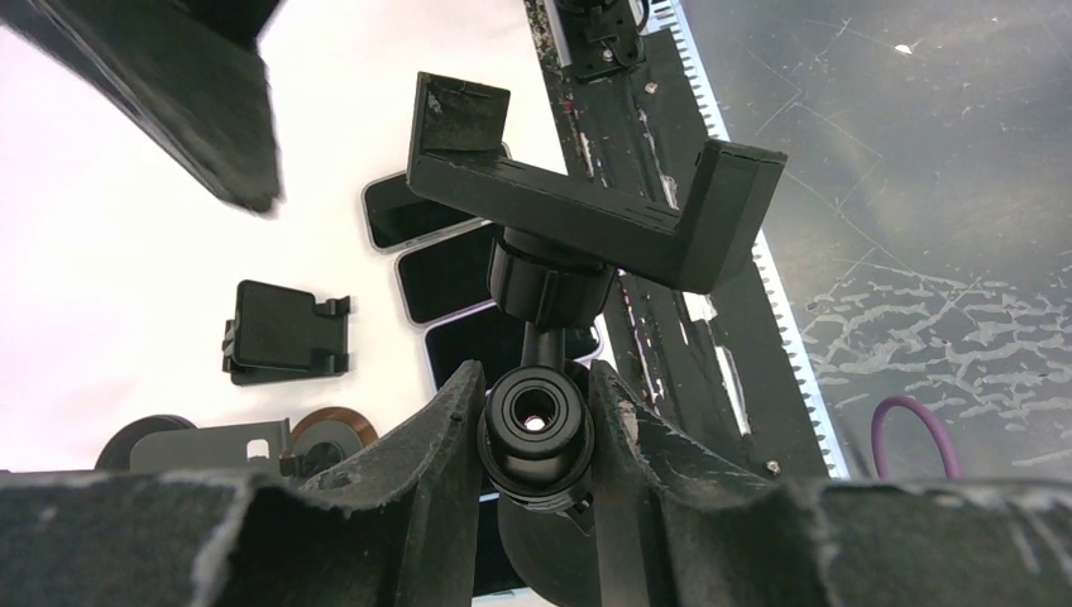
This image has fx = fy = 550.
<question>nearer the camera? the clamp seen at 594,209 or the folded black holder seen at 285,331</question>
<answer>the clamp</answer>
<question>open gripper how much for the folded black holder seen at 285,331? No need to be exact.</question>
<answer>about 7 cm</answer>
